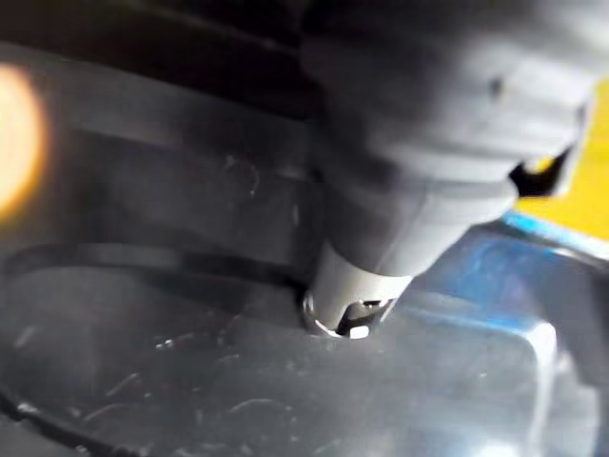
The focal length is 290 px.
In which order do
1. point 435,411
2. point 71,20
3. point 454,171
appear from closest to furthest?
point 454,171, point 71,20, point 435,411

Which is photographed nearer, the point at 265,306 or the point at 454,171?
the point at 454,171

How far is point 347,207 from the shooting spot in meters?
0.067

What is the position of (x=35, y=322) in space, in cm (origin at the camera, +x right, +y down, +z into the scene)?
(-11.6, 3.6, 12.0)

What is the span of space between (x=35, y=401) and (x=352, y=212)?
0.539 ft

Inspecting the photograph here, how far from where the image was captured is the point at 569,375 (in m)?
0.151

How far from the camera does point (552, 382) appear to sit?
149 millimetres

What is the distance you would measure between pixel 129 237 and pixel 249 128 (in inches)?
2.58

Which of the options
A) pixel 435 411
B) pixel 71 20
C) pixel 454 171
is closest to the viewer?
pixel 454 171

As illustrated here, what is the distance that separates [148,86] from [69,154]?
4.0 cm

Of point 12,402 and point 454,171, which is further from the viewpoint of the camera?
point 12,402

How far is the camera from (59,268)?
0.117 metres

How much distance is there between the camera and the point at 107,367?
12.5 cm

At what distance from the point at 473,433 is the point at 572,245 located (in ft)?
0.341

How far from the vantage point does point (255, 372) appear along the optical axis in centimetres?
12.6

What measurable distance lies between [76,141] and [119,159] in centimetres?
1.6

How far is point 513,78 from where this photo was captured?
0.046m

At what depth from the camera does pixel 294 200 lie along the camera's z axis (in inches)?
4.52

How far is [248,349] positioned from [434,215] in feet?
0.321

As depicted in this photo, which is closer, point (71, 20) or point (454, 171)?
point (454, 171)

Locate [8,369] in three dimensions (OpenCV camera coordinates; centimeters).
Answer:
(-13.2, 5.8, 12.3)

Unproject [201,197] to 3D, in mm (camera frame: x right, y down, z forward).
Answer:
(-44, -16, 115)

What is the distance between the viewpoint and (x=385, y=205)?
6.2 cm
